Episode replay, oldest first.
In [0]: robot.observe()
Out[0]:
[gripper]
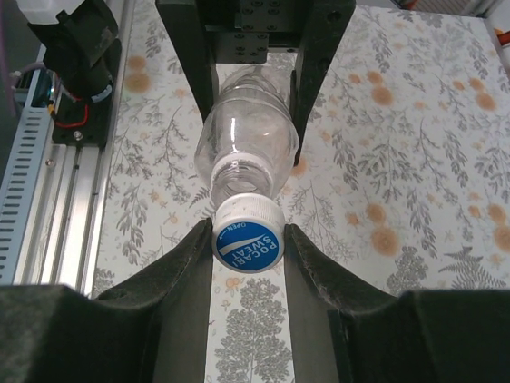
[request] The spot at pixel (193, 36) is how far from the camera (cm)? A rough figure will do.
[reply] 20 centimetres
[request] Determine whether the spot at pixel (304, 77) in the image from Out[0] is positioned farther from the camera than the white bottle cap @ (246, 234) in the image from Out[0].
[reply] yep
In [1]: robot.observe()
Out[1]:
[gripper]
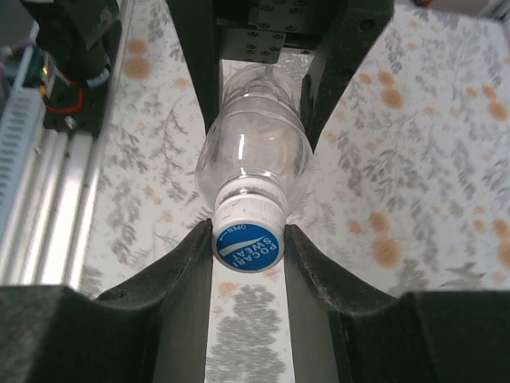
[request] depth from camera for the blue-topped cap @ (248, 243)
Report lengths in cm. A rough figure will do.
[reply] 14 centimetres
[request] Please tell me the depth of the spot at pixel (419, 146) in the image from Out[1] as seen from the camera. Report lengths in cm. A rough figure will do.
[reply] 56 centimetres
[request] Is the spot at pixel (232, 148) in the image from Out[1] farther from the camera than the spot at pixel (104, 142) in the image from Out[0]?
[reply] nope
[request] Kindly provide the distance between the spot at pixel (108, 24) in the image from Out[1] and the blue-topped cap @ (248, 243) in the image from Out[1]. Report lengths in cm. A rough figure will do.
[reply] 39 centimetres
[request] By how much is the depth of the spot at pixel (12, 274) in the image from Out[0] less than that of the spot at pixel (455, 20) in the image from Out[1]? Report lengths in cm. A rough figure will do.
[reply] 28 centimetres
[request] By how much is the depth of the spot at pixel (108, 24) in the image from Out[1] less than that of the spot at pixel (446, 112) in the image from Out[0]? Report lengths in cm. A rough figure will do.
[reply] 21 centimetres
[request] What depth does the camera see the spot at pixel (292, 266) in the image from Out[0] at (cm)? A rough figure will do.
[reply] 12 centimetres
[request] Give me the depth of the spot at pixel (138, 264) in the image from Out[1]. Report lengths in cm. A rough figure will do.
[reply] 42 centimetres
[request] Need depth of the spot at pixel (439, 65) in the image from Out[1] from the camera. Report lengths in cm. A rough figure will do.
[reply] 64 centimetres
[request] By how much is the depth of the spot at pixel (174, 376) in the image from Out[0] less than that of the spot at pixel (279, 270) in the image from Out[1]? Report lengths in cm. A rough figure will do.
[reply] 37 centimetres
